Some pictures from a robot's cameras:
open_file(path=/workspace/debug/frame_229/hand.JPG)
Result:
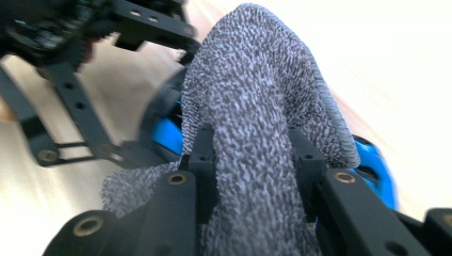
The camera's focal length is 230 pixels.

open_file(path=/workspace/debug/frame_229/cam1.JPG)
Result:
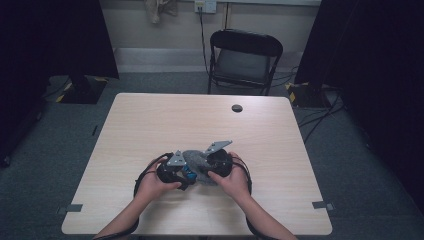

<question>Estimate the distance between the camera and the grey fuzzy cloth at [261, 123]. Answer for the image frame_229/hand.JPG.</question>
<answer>~7.6 cm.</answer>
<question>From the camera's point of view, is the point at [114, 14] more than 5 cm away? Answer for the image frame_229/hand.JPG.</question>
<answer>Yes.</answer>
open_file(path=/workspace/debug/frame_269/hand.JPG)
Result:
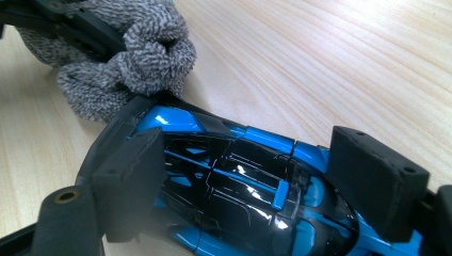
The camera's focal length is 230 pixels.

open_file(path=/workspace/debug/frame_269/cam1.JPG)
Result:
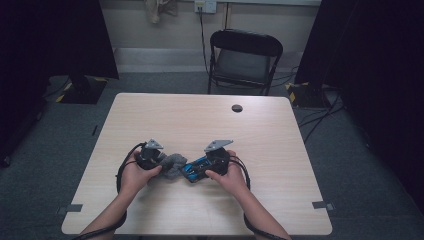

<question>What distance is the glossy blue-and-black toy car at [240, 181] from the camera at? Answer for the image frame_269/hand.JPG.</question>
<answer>~9.0 cm.</answer>
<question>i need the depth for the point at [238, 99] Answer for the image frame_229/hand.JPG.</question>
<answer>~8.1 cm.</answer>
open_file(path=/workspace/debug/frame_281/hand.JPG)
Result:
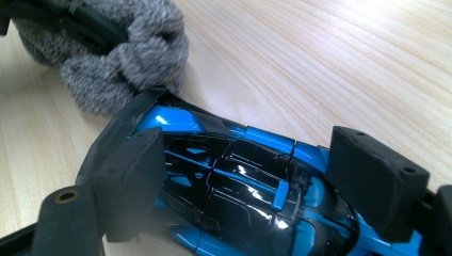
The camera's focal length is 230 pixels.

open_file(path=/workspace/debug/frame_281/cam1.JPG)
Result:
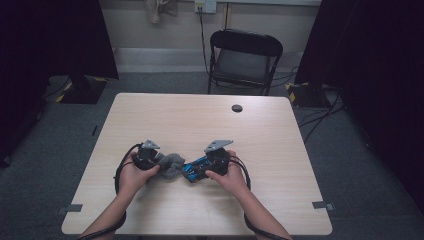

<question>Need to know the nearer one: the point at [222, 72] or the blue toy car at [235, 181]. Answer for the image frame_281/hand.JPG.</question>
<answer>The blue toy car at [235, 181].</answer>
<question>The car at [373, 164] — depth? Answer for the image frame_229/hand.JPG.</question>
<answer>~12.1 cm.</answer>
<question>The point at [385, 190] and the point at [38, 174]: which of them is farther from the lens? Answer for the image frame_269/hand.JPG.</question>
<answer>The point at [38, 174].</answer>
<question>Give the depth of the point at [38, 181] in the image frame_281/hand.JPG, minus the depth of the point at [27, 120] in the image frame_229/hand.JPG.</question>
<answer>4.6 cm.</answer>
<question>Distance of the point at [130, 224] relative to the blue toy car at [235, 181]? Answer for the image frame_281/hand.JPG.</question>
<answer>~4.1 cm.</answer>
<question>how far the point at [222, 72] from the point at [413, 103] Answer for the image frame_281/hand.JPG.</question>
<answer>~12.5 cm.</answer>
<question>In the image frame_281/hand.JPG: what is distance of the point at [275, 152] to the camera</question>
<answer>~9.9 cm.</answer>
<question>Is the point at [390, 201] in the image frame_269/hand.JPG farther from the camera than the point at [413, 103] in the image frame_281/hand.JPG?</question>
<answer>No.</answer>
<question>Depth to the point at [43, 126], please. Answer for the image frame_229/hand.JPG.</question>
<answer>~9.6 cm.</answer>
